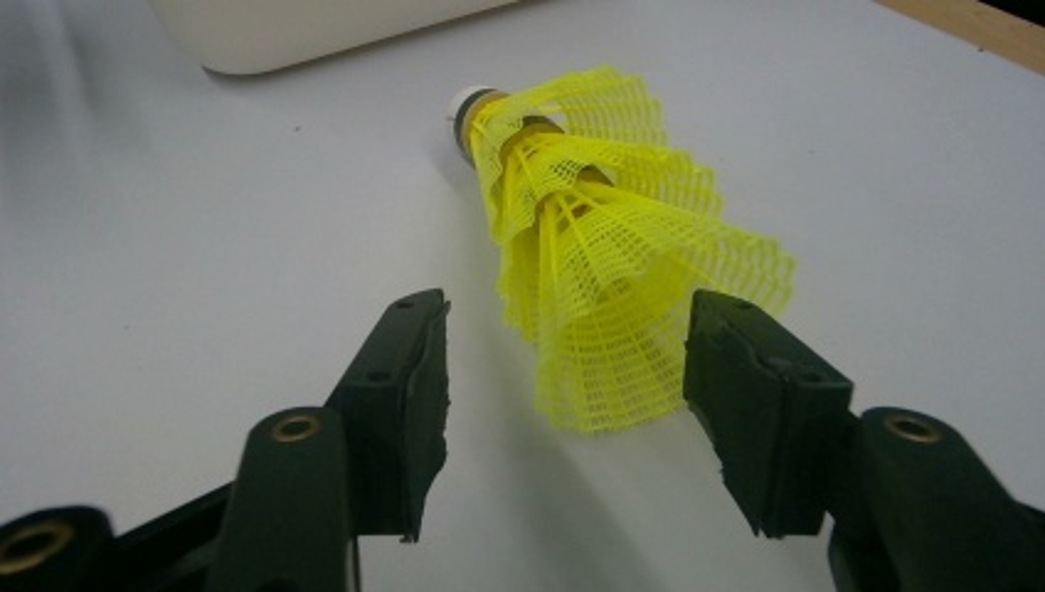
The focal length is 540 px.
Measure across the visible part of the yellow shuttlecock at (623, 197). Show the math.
True span ≈ 9.6 cm
Opposite edges: (589, 71), (680, 404)
Apparent span = √((680 - 589)² + (404 - 71)²) = 345 px
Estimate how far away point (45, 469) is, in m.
0.139
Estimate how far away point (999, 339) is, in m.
0.161
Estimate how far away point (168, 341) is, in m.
0.162
